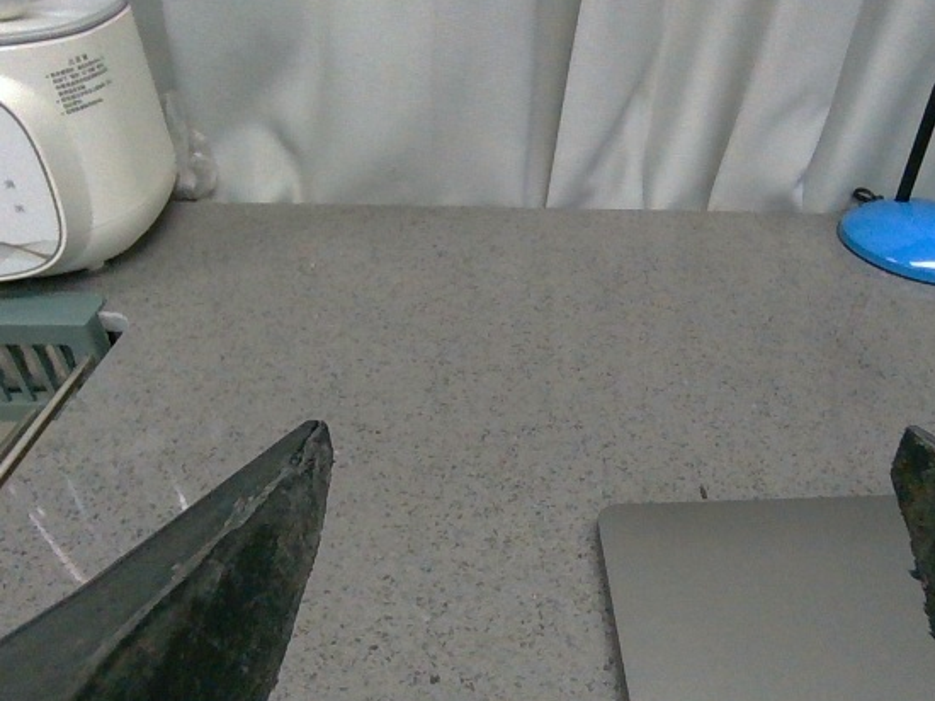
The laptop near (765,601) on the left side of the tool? no
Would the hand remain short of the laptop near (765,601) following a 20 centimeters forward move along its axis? no
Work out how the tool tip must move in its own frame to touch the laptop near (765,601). 9.0 centimeters right, 19.5 centimeters down, 12.1 centimeters forward
